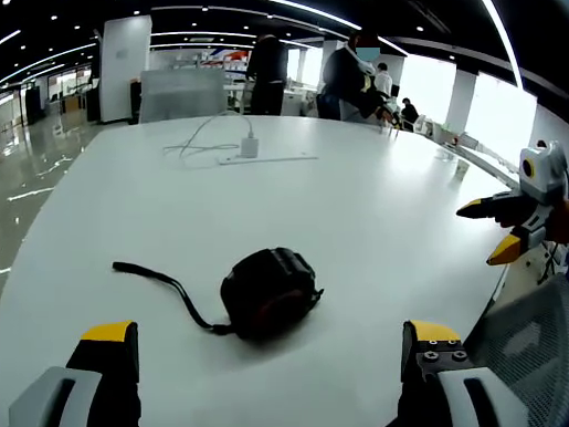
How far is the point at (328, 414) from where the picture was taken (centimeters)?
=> Somewhere near 15.2 cm.
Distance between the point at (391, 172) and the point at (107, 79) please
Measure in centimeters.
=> Estimated: 457.6 cm.
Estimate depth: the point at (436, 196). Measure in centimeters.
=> Depth: 61.7 cm.
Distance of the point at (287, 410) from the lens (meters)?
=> It's about 0.153 m away.
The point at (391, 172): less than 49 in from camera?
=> Yes
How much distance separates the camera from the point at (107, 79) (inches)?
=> Roughly 106.4 in.
